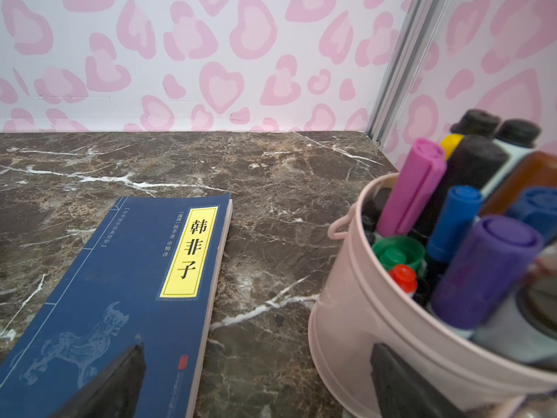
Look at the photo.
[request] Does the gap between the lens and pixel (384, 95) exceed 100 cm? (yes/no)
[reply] no
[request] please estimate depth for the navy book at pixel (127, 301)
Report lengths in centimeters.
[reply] 17.0 cm
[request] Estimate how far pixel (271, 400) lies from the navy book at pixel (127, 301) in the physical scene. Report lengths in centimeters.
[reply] 12.3 cm
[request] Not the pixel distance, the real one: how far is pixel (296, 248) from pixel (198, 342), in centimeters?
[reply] 12.3 cm
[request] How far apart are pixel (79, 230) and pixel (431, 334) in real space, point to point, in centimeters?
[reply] 29.1 cm
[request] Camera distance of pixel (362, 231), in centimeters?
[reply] 10.5 cm
